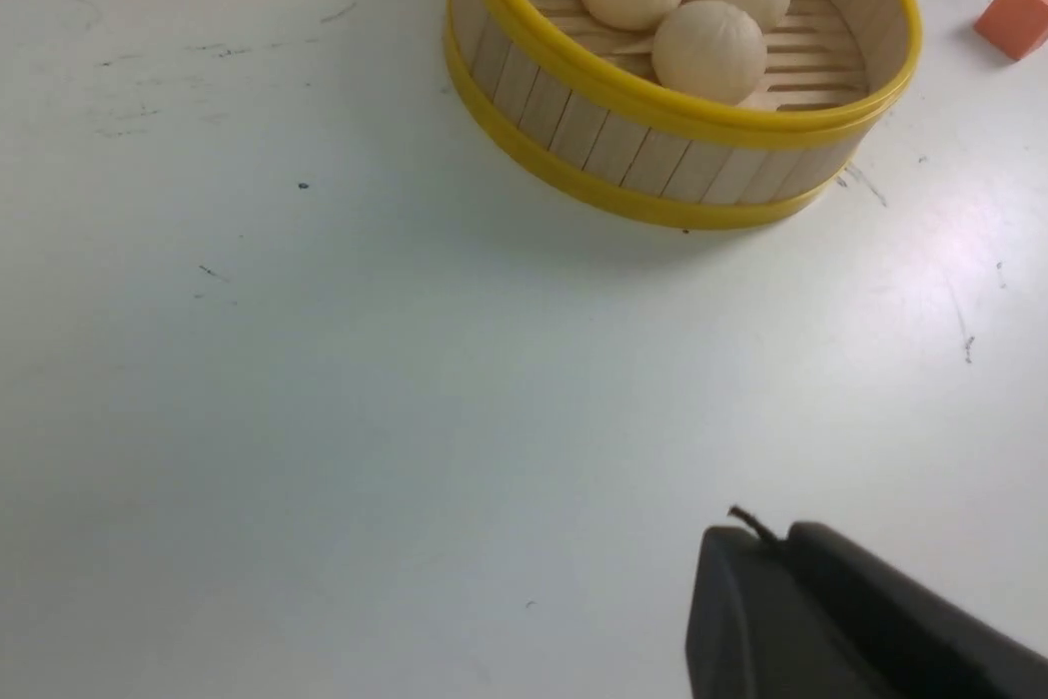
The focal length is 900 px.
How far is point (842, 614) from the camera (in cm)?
9.5
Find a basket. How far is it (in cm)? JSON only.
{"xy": [682, 161], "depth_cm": 38.6}
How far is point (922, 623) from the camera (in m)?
0.09
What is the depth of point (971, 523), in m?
0.36
